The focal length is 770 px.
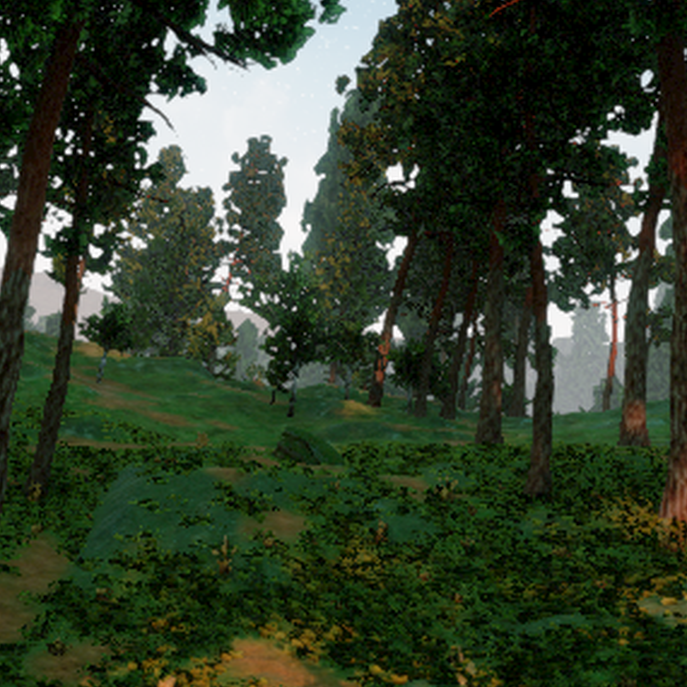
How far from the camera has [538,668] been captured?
15744mm

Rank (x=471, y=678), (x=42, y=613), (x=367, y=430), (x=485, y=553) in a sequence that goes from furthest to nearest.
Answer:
(x=367, y=430) → (x=485, y=553) → (x=42, y=613) → (x=471, y=678)

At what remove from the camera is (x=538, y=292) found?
97.8ft

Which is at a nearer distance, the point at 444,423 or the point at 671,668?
the point at 671,668

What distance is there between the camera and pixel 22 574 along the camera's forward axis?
20604mm

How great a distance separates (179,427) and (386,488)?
54.5 feet

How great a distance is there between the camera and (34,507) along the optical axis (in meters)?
25.2

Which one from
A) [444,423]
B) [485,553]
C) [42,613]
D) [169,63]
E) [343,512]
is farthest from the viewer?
[444,423]

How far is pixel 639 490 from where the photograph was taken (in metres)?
30.7

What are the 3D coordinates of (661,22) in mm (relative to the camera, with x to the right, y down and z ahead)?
(9681, -10172, 24990)

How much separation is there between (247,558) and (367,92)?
1655 inches

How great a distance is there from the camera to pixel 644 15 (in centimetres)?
2519

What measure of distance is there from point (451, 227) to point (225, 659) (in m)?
16.2

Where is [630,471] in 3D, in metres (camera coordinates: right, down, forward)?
(10.20, 4.32, 32.81)

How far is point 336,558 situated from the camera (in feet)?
74.4

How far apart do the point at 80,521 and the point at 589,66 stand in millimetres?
25610

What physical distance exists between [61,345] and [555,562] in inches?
652

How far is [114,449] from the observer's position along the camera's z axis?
34285 mm

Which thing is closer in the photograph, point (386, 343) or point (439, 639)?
point (439, 639)

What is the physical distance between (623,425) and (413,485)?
14239 mm

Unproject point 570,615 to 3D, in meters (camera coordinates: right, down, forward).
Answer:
(4.49, 5.52, 18.99)

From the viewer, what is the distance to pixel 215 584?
20.3 m

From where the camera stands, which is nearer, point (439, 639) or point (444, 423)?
point (439, 639)
